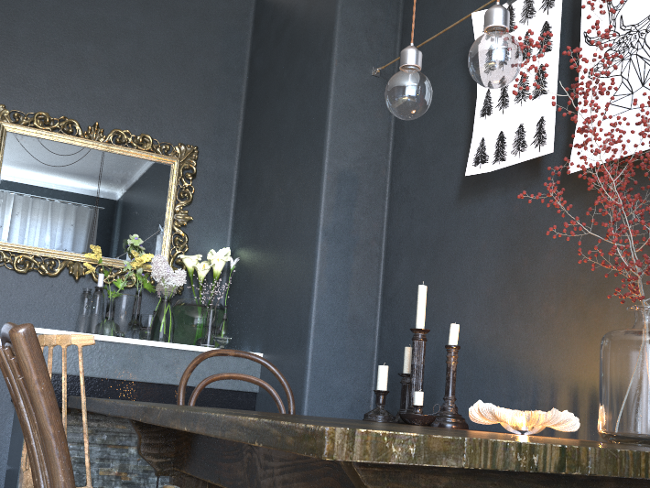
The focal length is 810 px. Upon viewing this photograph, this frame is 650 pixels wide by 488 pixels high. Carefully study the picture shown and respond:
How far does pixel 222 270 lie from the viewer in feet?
13.7

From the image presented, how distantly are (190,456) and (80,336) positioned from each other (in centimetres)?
49

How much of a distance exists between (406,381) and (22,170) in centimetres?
226

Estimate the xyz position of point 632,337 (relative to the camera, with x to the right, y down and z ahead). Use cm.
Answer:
(62, 19, 164)

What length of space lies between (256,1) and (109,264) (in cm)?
165

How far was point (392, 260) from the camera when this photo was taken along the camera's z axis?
3.25 metres

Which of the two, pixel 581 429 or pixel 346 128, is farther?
pixel 346 128

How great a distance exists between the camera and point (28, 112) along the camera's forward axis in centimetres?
387

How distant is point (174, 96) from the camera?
13.8 ft

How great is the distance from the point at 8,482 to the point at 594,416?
8.16ft

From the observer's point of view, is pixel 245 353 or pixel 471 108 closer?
pixel 245 353

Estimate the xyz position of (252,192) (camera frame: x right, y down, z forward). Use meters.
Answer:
(-0.36, -0.25, 4.02)

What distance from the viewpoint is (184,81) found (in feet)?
13.9

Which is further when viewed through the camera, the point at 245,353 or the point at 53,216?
the point at 53,216

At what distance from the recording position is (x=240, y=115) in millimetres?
4343

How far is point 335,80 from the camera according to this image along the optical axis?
3.34 metres

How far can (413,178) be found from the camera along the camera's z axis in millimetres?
3203

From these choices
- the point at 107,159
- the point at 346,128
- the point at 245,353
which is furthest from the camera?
the point at 107,159

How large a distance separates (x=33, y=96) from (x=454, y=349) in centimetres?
259

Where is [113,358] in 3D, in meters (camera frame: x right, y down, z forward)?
(-0.86, 0.47, 3.27)

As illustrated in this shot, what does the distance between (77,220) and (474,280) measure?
2.05m

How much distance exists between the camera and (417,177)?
3.18m

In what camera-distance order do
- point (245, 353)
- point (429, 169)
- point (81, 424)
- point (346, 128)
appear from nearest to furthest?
point (245, 353), point (429, 169), point (346, 128), point (81, 424)
